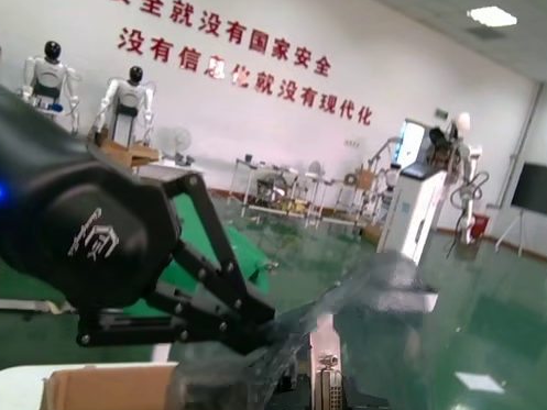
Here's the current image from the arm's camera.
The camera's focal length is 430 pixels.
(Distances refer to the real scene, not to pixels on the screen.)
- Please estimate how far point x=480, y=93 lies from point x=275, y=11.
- Roughly 3.80 meters.
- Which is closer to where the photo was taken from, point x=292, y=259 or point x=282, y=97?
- Point x=292, y=259.
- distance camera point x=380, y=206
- Roughly 6.39 meters.
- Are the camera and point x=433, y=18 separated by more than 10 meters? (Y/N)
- N.
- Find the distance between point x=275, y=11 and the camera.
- Roughly 6.41 meters.
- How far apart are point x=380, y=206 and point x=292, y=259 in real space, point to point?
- Roughly 2.54 meters.
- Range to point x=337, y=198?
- Roughly 6.83 meters.
